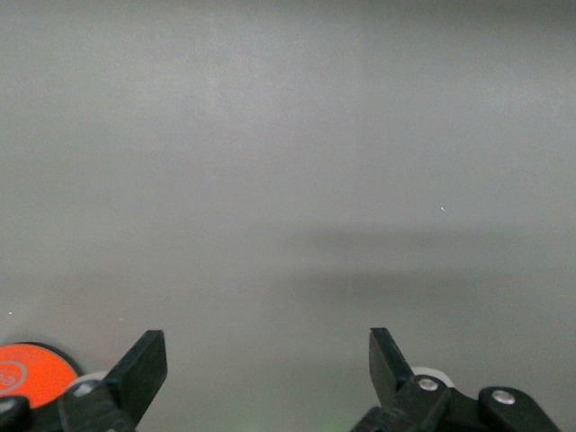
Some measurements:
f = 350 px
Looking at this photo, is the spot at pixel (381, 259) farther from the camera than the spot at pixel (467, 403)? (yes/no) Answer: yes
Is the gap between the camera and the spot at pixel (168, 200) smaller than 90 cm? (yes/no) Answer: yes
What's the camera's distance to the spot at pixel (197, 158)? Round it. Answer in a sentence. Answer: The camera is separated from the spot at pixel (197, 158) by 53 cm.
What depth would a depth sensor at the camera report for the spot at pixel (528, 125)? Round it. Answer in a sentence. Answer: The estimated depth of the spot at pixel (528, 125) from the camera is 51 cm.
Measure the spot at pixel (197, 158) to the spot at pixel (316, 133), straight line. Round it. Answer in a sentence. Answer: Taking depth into account, the spot at pixel (197, 158) and the spot at pixel (316, 133) are 18 cm apart.
